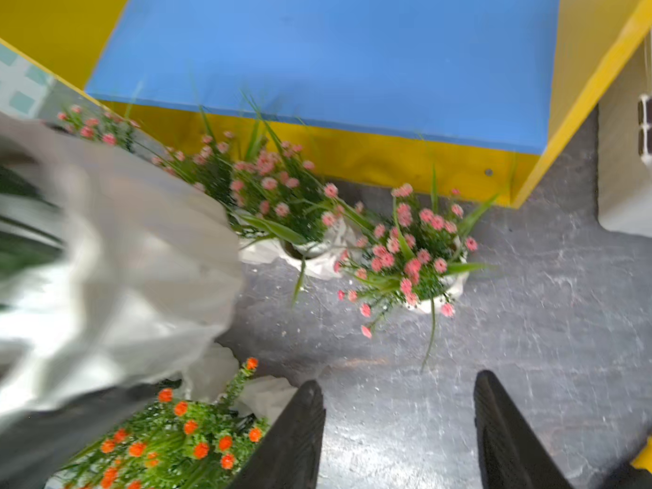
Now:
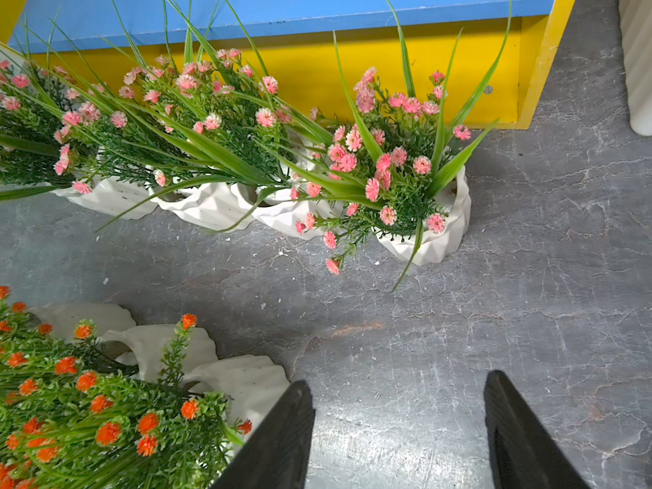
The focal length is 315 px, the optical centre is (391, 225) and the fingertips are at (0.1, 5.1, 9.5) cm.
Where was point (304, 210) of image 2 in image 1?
[331, 262]
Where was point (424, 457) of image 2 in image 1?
[413, 475]
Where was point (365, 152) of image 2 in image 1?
[400, 253]
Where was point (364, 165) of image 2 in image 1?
[397, 258]
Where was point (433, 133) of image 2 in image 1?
[451, 243]
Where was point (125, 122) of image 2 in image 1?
[202, 191]
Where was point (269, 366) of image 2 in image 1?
[288, 388]
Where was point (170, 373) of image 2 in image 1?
[228, 399]
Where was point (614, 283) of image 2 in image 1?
[574, 347]
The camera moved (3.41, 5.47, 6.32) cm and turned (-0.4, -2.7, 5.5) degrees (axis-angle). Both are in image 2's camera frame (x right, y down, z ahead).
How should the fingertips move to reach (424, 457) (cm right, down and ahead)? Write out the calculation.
Match in image 1: (413, 475)
Lens distortion: small, but non-square pixels can throw off triangulation
Depth by eye ≈ 27.1 cm
Right of the camera ≈ 2.8 cm
Down from the camera ≈ 18.6 cm
Offset = (right, down, depth) - fingertips = (2.8, 18.6, 27.1) - (0.1, 5.1, 9.5) = (2.7, 13.5, 17.6) cm
Would closing now pinch that exact spot? no
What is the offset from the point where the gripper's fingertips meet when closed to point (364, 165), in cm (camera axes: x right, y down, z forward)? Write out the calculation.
Match in image 1: (397, 258)
Lens distortion: small, but non-square pixels can throw off triangulation
Depth by eye ≈ 18.7 cm
Right of the camera ≈ -1.6 cm
Down from the camera ≈ -3.3 cm
Offset = (right, down, depth) - fingertips = (-1.6, -3.3, 18.7) - (0.1, 5.1, 9.5) = (-1.7, -8.4, 9.2) cm
Would closing now pinch that exact spot? no
